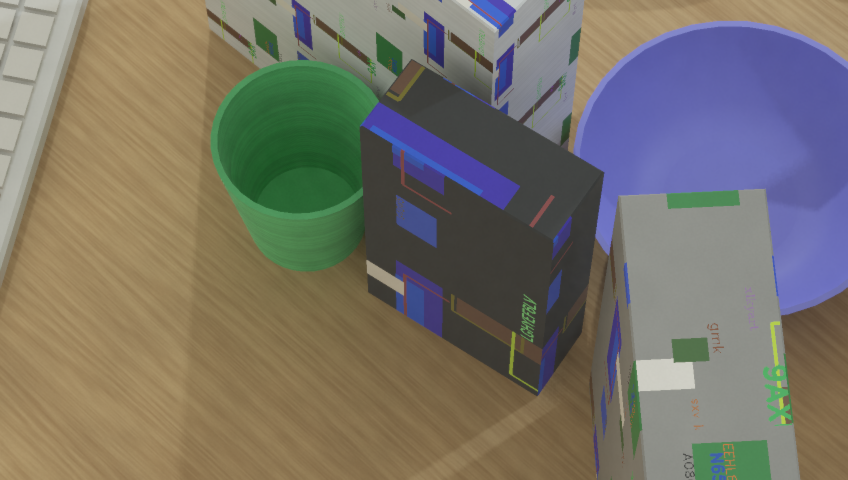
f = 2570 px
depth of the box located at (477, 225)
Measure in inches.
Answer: 41.2 inches
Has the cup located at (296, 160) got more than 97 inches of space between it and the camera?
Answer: no
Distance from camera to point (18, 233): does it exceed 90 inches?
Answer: no
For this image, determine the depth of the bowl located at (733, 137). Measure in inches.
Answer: 48.0 inches
